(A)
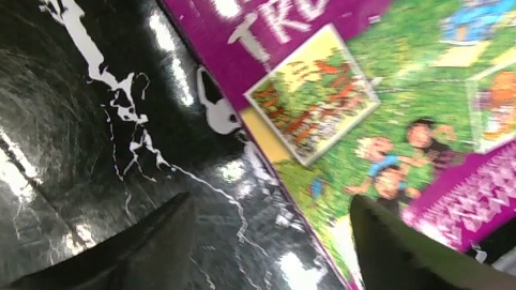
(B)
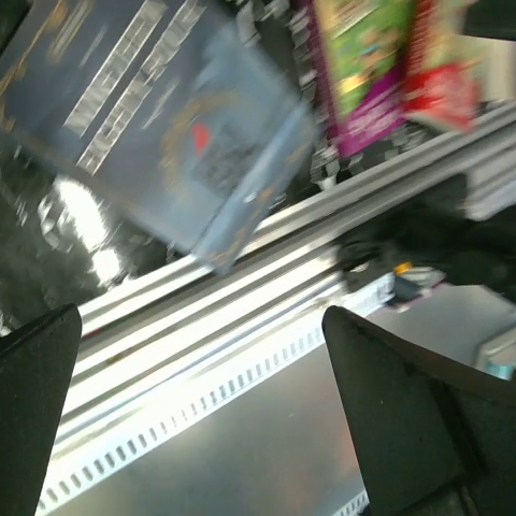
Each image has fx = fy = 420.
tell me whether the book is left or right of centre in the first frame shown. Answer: right
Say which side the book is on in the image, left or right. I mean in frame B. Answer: left
